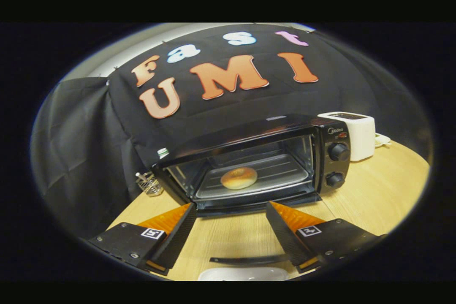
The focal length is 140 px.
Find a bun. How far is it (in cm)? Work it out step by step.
Position in the image: (238, 177)
Opposite edges: (221, 183), (257, 174)
Size in the image = sqrt((257 - 221)**2 + (183 - 174)**2) = 37 px
True size ~ 7.5 cm
Distance = focal length * true size / size in the image = 140 * 7.5 / 37 = 28.4 cm
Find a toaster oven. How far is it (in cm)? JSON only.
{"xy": [252, 139], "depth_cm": 19.3}
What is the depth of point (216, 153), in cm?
20.4
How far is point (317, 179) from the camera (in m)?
0.200
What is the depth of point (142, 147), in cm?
82.8
